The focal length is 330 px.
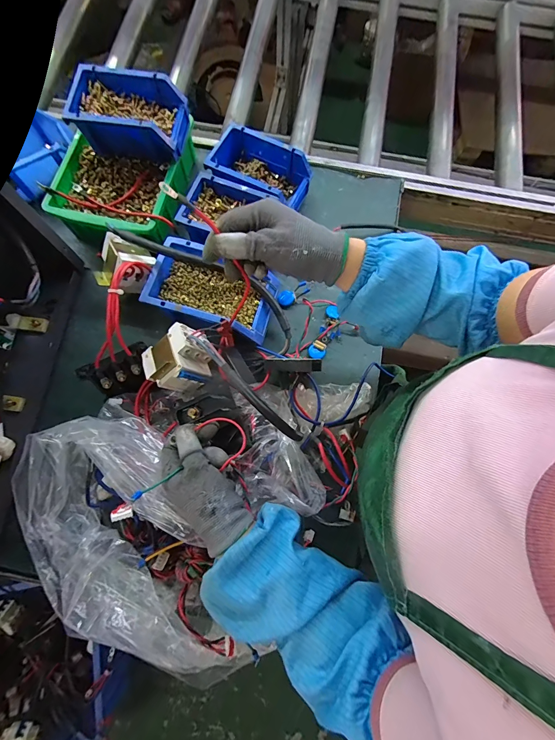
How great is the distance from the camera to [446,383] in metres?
0.264

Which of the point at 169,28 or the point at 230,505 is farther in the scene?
the point at 169,28

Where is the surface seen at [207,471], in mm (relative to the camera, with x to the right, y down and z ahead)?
(-75, 108, 346)

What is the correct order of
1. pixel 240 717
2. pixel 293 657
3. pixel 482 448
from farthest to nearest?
pixel 240 717
pixel 293 657
pixel 482 448

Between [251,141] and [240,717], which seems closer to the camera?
[251,141]

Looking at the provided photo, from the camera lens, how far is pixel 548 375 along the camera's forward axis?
197 mm

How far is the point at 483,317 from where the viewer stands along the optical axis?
323 millimetres

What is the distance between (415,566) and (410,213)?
0.707m

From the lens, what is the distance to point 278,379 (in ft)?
1.611

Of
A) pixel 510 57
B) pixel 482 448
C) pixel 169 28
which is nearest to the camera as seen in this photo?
pixel 482 448

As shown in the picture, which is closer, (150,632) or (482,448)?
(482,448)

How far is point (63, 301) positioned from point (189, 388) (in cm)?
28.1

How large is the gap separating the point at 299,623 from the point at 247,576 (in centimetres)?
6.0

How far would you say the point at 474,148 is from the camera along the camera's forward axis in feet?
4.701

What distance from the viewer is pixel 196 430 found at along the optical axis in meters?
0.382

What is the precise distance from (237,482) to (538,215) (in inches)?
30.21

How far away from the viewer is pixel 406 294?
0.328 metres

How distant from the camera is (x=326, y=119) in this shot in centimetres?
155.3

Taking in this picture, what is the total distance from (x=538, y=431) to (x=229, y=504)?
278mm

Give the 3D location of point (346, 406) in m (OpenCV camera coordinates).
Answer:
(0.097, 0.051, 0.460)

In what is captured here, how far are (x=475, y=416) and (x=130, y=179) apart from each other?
0.616 meters

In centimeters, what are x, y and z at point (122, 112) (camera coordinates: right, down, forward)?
(-24.4, -40.5, 51.1)

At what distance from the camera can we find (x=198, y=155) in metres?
0.618
